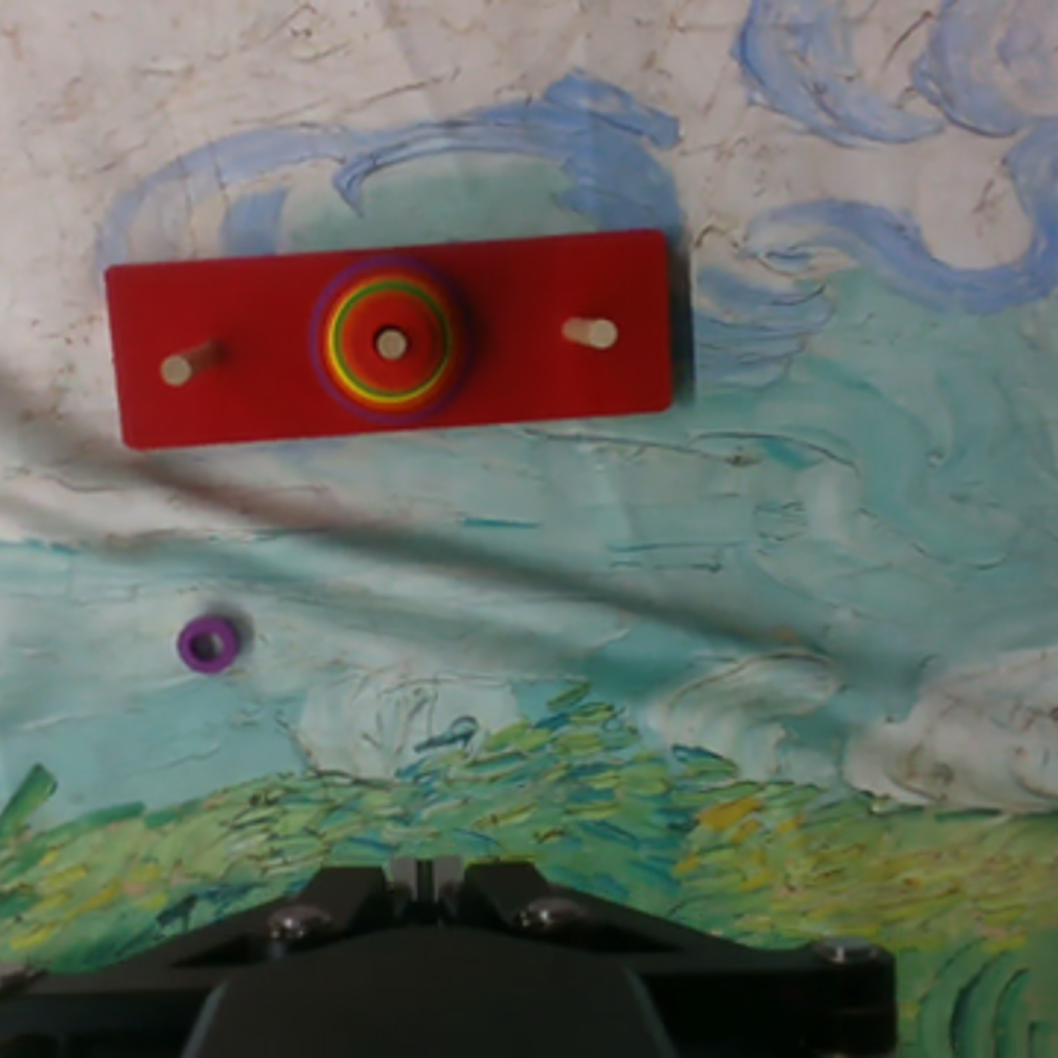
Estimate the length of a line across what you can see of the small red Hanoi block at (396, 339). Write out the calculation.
Actual size ≈ 17.8 cm
Endpoints: (117, 358), (668, 321)
Size in pixels = sqrt((668 - 117)^2 + (358 - 321)^2) = 552 px
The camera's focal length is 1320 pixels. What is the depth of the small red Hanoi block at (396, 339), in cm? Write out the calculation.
Depth = focal length * actual size / size in pixels = 1320 * 17.8 / 552 = 42.6 cm
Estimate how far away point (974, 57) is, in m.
0.43
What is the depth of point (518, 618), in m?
0.45
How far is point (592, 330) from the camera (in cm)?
37.4
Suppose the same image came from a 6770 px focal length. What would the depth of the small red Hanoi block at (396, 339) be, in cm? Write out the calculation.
Depth = focal length * actual size / size in pixels = 6770 * 17.8 / 552 = 218.3 cm
